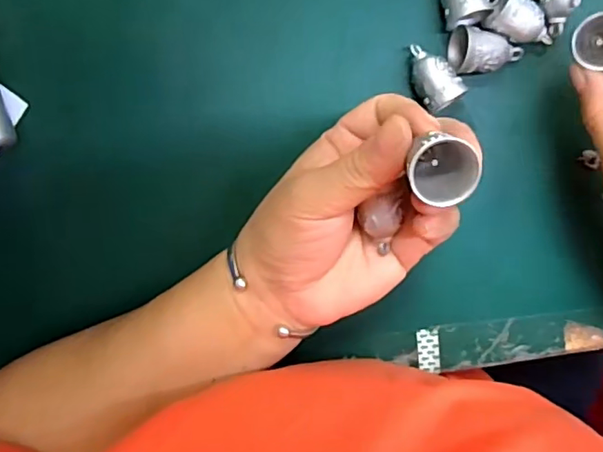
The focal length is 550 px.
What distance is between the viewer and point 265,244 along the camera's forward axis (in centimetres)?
23.9

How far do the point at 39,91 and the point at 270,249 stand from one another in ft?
0.563

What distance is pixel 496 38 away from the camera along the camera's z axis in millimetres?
289

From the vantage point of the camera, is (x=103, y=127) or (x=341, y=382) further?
(x=103, y=127)

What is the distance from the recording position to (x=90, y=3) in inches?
11.99

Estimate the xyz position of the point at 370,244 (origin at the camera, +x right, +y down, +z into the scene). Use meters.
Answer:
(0.031, 0.008, 0.253)

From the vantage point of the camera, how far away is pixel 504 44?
29.0 cm

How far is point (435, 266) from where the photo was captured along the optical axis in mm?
323

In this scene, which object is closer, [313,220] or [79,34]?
[313,220]

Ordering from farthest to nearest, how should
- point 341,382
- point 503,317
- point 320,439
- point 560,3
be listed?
point 503,317 → point 560,3 → point 341,382 → point 320,439

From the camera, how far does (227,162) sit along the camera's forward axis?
314 mm

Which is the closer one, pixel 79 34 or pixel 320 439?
pixel 320 439

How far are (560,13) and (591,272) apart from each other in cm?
15.1

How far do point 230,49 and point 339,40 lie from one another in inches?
2.41

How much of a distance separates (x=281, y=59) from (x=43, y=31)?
132mm

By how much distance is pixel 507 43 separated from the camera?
0.291m

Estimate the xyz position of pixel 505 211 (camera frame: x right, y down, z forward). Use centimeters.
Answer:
(11.8, -0.8, 31.9)

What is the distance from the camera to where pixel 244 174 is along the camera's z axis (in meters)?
0.314

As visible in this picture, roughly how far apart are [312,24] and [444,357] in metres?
0.207

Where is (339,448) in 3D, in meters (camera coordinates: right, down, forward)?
(0.015, 0.087, 0.217)

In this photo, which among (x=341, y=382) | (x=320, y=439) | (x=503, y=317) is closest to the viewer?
(x=320, y=439)

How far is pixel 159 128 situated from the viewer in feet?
1.036

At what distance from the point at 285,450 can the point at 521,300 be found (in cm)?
18.3
